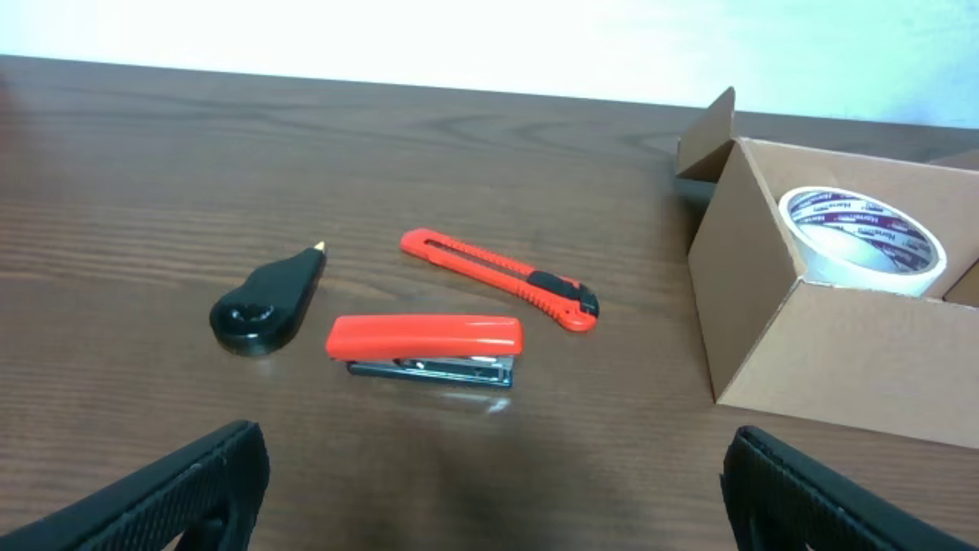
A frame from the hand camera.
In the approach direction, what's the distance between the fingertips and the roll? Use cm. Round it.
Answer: Roughly 19 centimeters
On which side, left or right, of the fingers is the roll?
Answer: Right
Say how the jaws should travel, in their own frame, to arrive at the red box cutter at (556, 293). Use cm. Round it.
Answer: Right by 4 centimeters, then down by 8 centimeters, then forward by 21 centimeters
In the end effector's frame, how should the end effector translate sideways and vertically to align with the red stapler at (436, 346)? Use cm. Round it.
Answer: Left by 3 centimeters, then down by 7 centimeters
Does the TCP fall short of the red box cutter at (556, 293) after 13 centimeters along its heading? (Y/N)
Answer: Y
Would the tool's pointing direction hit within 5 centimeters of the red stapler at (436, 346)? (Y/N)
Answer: N
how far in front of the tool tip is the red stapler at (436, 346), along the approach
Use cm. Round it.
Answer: Roughly 14 centimeters
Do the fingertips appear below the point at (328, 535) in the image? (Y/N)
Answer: N
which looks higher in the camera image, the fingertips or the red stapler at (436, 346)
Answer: The red stapler at (436, 346)
